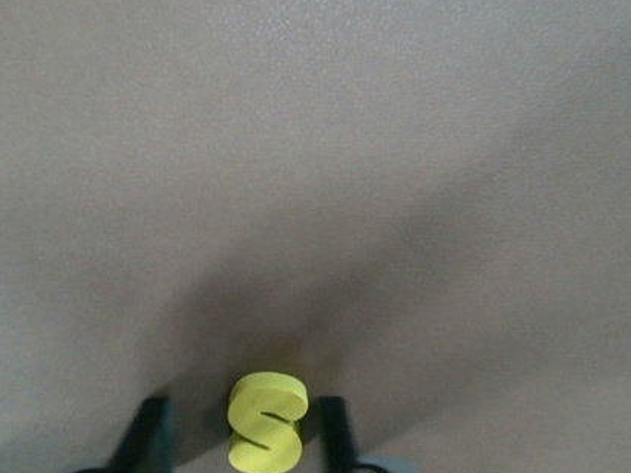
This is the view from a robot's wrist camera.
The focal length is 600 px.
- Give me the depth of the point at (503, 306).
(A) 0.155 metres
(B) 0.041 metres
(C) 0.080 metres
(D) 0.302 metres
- A
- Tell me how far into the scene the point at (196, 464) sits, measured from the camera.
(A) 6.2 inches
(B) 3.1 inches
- A
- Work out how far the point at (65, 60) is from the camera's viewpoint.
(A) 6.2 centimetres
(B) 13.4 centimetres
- B
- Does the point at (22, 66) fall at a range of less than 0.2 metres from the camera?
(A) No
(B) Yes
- B
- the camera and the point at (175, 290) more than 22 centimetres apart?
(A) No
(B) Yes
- A
